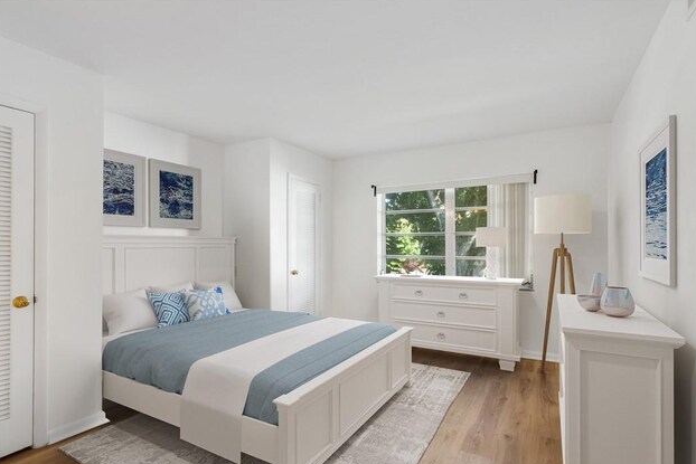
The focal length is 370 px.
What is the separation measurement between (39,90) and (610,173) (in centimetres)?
458

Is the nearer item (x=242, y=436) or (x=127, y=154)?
(x=242, y=436)

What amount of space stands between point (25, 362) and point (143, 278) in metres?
1.26

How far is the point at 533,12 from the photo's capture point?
1890 millimetres

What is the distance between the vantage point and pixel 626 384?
5.17 feet

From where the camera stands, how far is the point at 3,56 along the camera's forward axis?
215 centimetres

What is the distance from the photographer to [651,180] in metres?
2.04

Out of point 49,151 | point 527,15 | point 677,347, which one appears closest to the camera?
point 677,347

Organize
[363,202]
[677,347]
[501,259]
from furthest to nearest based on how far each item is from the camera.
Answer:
[363,202], [501,259], [677,347]

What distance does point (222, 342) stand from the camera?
101 inches

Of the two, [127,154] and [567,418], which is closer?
[567,418]

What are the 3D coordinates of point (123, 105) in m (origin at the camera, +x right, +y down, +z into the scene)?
(-1.93, -1.09, 3.20)

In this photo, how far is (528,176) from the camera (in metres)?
4.02

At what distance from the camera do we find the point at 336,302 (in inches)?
206

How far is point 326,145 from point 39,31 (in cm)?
285

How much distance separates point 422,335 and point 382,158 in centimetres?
233

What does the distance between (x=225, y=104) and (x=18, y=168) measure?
4.91 feet

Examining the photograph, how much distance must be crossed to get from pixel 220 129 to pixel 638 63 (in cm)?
353

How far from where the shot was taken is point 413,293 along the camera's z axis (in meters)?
4.12

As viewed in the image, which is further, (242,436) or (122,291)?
(122,291)

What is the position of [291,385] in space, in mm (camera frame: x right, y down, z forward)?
(-296, 802, 1943)

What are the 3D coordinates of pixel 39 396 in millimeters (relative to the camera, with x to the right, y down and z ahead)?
(-1906, 1017, 2304)

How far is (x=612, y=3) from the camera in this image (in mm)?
1821
